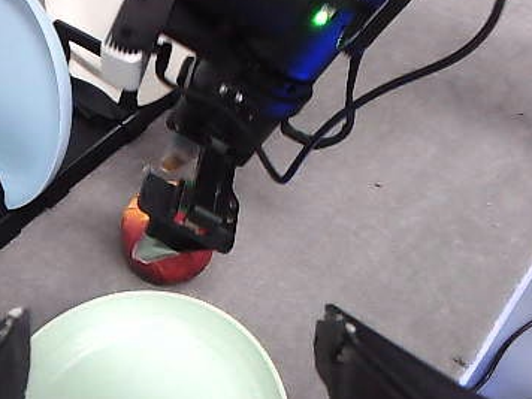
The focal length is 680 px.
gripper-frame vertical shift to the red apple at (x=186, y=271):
6.5 in down.
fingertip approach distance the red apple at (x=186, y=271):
13.8 in.
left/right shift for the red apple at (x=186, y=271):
0.3 in right.
